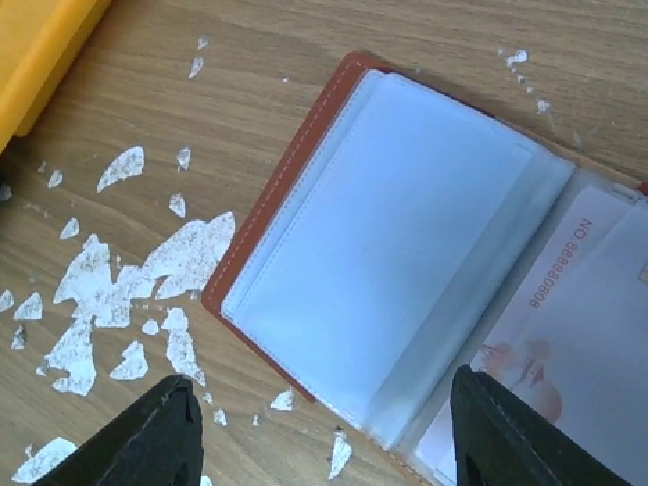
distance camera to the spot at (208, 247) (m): 0.201
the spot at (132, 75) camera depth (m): 0.233
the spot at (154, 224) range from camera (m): 0.213
